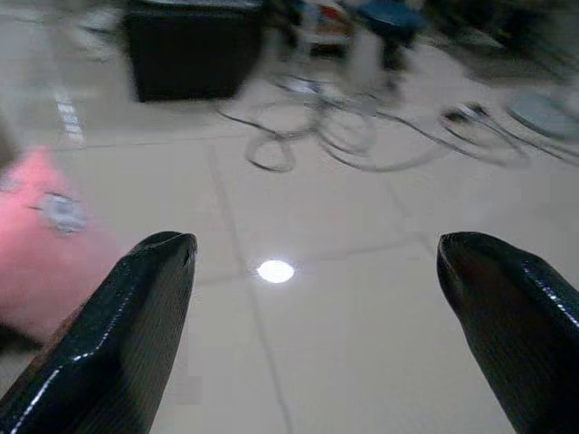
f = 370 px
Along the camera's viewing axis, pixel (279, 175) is 45 in out.
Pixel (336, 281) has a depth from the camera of 37 in.
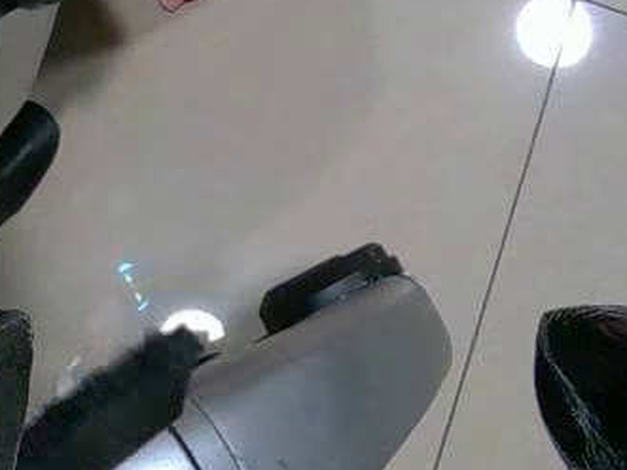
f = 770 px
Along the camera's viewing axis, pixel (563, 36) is 30 in out.
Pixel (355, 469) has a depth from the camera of 11 in.
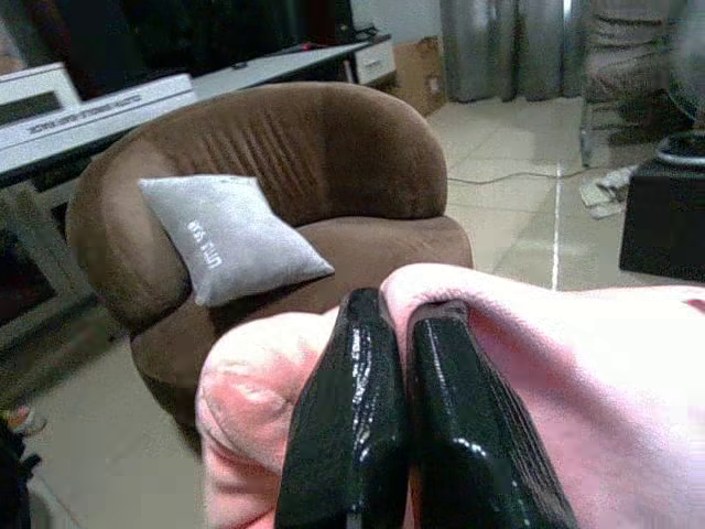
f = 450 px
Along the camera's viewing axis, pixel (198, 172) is 41 in out.
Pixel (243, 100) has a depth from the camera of 44 in.
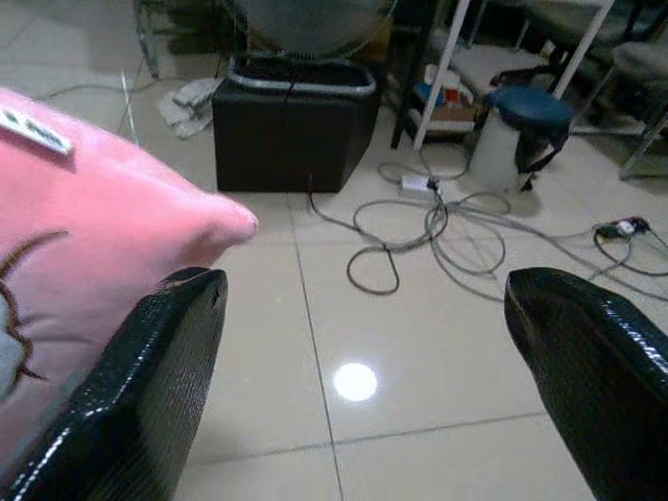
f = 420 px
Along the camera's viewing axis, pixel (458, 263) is 46 in out.
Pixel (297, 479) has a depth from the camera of 30 in.
